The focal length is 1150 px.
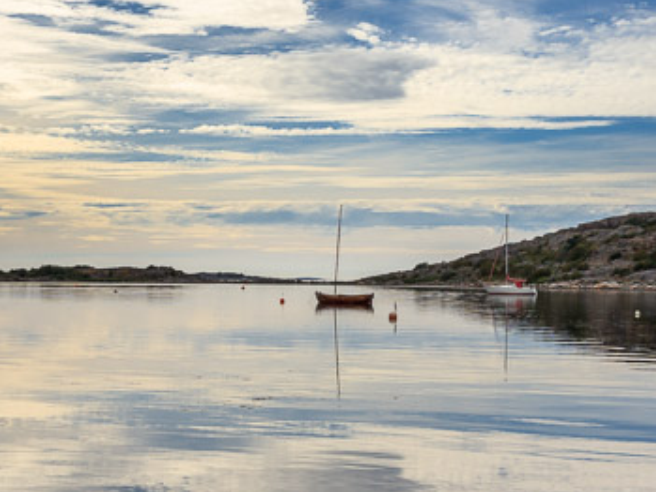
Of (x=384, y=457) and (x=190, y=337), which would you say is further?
(x=190, y=337)

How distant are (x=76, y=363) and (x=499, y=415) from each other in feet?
63.9

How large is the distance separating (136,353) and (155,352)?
1.34 meters

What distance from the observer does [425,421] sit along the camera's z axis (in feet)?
79.4

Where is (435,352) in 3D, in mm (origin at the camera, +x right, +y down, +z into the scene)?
(4501, 4453, 47425)

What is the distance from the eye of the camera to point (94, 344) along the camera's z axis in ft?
167

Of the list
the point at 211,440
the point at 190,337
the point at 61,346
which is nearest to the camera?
the point at 211,440

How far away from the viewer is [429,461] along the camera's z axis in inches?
742

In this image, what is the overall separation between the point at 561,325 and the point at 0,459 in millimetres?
56257

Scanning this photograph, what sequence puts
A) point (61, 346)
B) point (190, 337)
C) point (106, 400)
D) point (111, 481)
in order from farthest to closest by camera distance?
point (190, 337)
point (61, 346)
point (106, 400)
point (111, 481)

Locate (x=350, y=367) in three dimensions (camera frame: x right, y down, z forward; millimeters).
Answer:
(825, 4196, 39392)

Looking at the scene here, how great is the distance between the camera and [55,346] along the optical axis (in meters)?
49.4

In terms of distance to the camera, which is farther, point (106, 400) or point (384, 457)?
point (106, 400)

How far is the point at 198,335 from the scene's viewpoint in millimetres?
60117

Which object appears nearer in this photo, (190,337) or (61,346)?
(61,346)

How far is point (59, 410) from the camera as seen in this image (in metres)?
26.4

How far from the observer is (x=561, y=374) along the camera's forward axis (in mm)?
35725

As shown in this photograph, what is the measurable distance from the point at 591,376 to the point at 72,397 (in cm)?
1566

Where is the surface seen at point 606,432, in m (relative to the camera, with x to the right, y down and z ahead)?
(5.55, 3.74, 22.27)

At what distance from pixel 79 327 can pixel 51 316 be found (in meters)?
16.8

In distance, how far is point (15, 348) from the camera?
48.5 metres

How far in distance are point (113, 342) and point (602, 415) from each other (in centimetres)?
3175

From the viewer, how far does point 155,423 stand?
24.0 m
